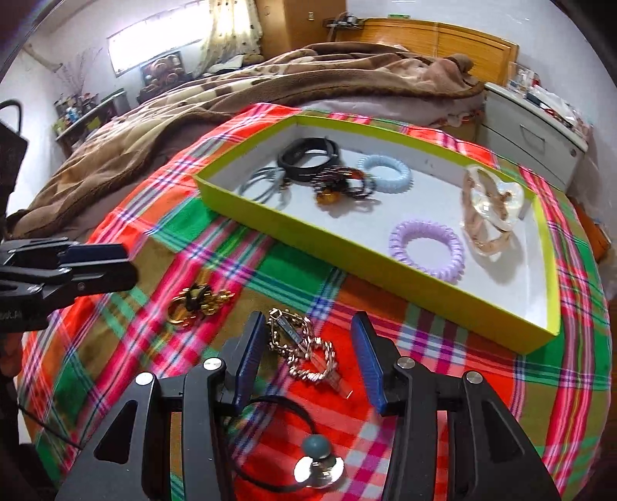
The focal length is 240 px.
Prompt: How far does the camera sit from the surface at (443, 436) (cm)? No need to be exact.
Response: 8

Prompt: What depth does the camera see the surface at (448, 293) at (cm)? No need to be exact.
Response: 10

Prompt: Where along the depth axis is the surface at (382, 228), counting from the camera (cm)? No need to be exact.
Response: 16

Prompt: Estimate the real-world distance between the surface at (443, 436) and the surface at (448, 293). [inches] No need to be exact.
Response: 3

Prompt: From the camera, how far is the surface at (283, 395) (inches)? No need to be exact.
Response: 4

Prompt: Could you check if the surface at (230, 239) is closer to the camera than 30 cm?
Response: Yes

